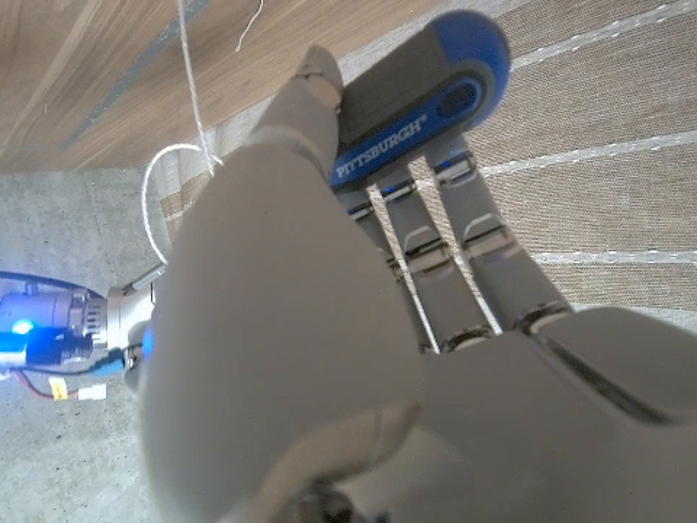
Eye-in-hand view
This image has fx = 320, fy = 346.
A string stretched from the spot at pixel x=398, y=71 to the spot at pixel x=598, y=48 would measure 15.0 in.
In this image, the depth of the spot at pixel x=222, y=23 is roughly 13.8 in.
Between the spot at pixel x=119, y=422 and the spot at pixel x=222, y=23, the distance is 35.7 in.
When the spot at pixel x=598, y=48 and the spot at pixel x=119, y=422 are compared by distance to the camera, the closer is the spot at pixel x=598, y=48.
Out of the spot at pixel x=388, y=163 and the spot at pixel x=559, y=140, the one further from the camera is the spot at pixel x=559, y=140.
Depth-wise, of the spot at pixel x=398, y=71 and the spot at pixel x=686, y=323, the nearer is the spot at pixel x=398, y=71.
